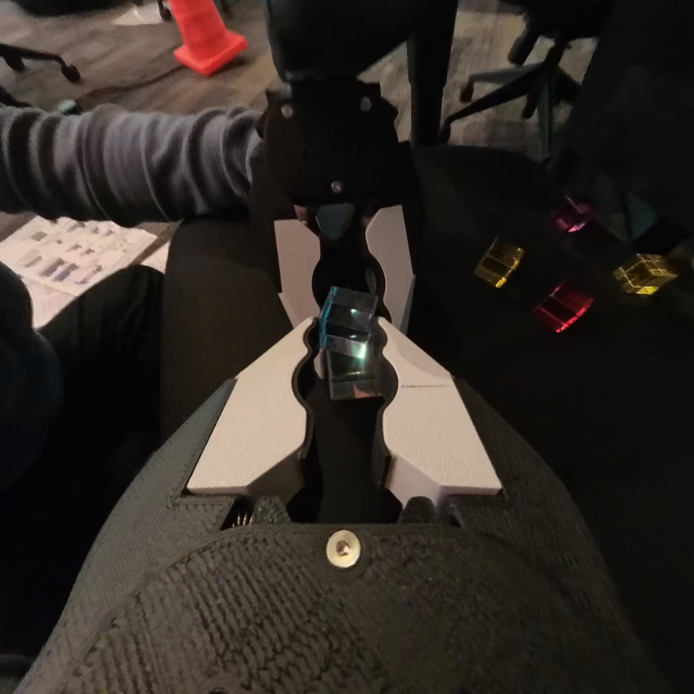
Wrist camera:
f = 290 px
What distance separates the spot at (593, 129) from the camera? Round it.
33 cm.
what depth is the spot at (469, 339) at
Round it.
23 cm.
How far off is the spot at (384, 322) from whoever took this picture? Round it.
13 cm.
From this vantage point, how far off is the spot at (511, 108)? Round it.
130 cm.
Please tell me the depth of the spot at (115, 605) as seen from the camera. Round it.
5 cm.
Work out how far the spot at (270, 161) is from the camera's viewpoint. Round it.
15 cm.
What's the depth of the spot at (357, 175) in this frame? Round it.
16 cm.
